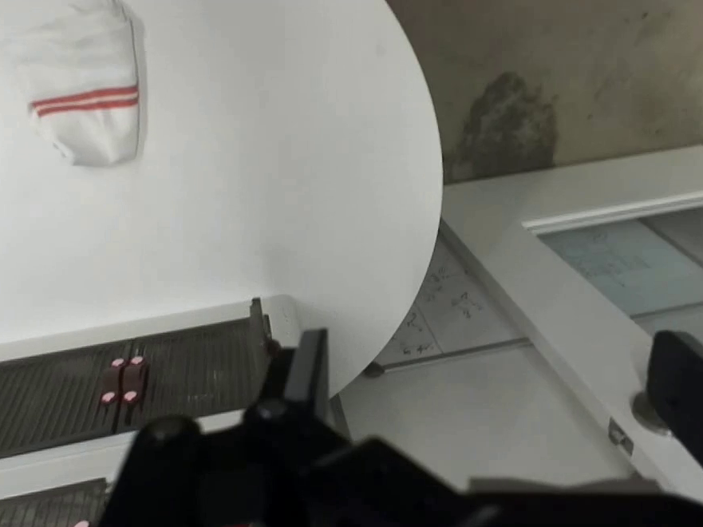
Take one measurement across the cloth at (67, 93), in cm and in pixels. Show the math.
Physical size ≈ 12.9 cm
Opposite edges: (27, 108), (135, 70)
Size in pixels = √((135 − 27)² + (108 − 70)²) = 114 px
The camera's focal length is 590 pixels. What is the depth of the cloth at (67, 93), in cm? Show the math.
Distance from the camera = focal length × physical size / size in pixels = 590 × 12.9 / 114 = 66.8 cm
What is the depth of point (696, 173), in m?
1.50
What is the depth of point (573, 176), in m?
1.55
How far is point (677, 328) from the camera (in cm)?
108.0
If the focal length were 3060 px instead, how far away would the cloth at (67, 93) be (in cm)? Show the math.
Distance from the camera = focal length × physical size / size in pixels = 3060 × 12.9 / 114 = 346.3 cm
